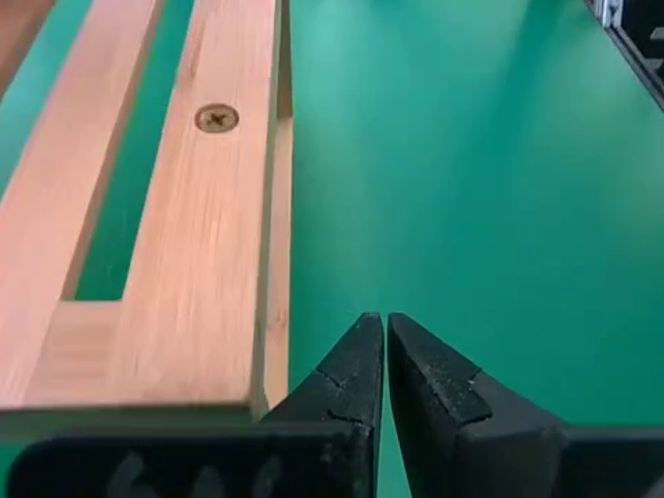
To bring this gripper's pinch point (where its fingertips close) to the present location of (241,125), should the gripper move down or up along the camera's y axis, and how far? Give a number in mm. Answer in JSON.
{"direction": "up", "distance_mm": 44}

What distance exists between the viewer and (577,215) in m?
0.301

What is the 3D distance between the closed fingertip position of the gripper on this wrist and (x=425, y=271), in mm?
166

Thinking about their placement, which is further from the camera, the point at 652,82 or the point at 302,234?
the point at 652,82

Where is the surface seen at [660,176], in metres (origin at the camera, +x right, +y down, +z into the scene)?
(0.246, -0.054, 0.325)

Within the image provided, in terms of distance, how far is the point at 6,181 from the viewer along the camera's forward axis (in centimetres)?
28.9

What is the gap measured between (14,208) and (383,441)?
18.9 cm

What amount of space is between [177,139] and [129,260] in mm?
202

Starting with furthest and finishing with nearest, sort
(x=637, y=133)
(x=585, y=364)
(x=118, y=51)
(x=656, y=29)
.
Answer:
(x=656, y=29) → (x=637, y=133) → (x=585, y=364) → (x=118, y=51)

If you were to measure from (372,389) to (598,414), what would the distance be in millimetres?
219

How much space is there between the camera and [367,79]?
1.203ft

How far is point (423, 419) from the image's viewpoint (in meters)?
0.073

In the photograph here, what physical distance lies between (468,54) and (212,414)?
1.344ft

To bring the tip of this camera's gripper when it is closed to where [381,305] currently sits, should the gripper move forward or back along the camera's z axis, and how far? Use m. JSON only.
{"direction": "forward", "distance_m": 0.147}

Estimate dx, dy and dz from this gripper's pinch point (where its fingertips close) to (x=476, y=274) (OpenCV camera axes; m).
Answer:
(0.075, -0.005, 0.161)

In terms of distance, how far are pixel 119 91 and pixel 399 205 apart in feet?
0.728

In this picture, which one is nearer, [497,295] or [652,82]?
[497,295]

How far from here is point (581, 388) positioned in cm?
23.5

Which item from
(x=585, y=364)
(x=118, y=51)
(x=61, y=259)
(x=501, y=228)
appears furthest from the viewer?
(x=501, y=228)

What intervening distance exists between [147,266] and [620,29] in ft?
1.747

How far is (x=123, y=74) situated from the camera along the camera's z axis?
9.5cm

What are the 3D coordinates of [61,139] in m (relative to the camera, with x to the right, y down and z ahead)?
(-0.050, -0.020, 0.084)

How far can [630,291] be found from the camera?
0.886ft

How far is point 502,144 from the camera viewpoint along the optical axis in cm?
33.5

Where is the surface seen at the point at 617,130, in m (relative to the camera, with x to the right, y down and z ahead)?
(0.230, -0.095, 0.352)

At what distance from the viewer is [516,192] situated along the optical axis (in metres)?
0.308
